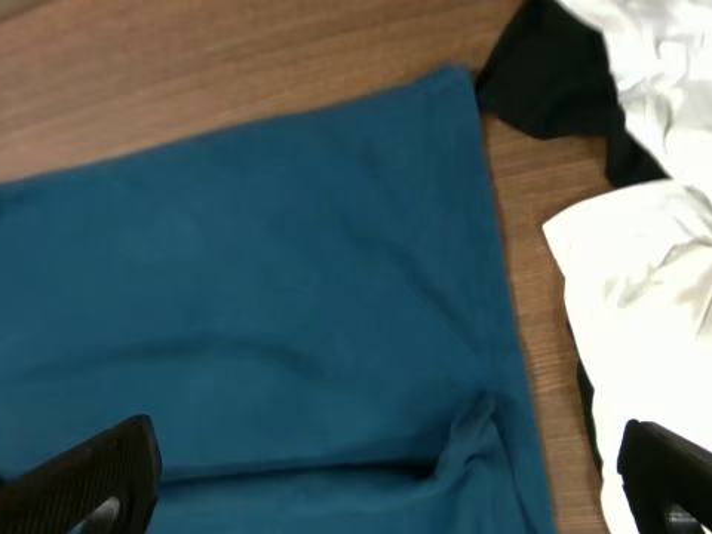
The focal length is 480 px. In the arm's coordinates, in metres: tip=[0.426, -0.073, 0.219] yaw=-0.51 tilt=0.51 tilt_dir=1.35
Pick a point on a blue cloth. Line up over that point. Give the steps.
Blue cloth: pixel (233, 282)
Going straight down, the gripper lands at: (453, 340)
Offset right in the image ≈ -0.161 m
Offset up in the image ≈ 0.037 m
Image right, in the arm's axes = (cos(yaw), sin(yaw)) = (cos(-0.51), sin(-0.51)) = (0.873, -0.488)
Image up, in the arm's axes = (-sin(yaw), cos(yaw)) = (0.488, 0.873)
Move = offset right * image right + offset up * image up = -0.161 * (0.873, -0.488) + 0.037 * (0.488, 0.873) = (-0.122, 0.111) m
New position = tip + move = (0.426, -0.073) + (-0.122, 0.111) = (0.304, 0.038) m
Length of the move = sqrt((-0.122)^2 + 0.111^2) = 0.165 m
Lined up to begin with (within 0.02 m)? 0.165 >= 0.02, so no
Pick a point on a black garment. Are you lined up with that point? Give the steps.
Black garment: pixel (546, 91)
Going straight down, the gripper lands at: (453, 340)
Offset right in the image ≈ 0.060 m
Offset up in the image ≈ 0.159 m
Image right, in the arm's axes = (cos(yaw), sin(yaw)) = (cos(-0.51), sin(-0.51)) = (0.873, -0.488)
Image up, in the arm's axes = (-sin(yaw), cos(yaw)) = (0.488, 0.873)
Move = offset right * image right + offset up * image up = 0.060 * (0.873, -0.488) + 0.159 * (0.488, 0.873) = (0.130, 0.110) m
New position = tip + move = (0.426, -0.073) + (0.130, 0.110) = (0.556, 0.037) m
Length of the move = sqrt(0.130^2 + 0.110^2) = 0.170 m
Lined up (within 0.02 m)? 0.170 >= 0.02, so no
